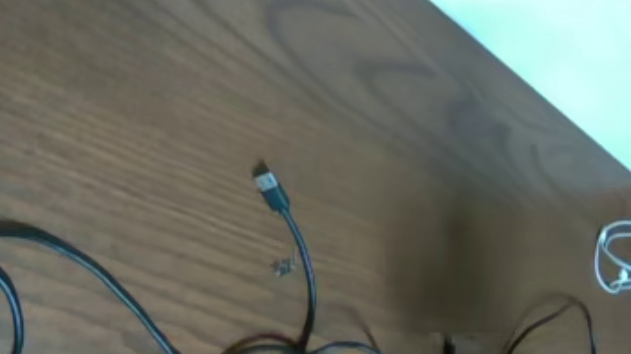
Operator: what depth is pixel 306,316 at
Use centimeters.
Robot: 43.3 cm
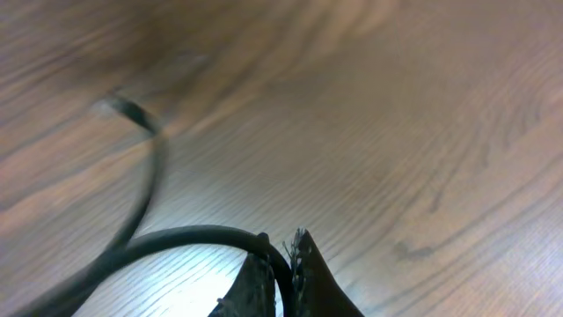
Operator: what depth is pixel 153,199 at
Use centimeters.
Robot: 20.0 cm
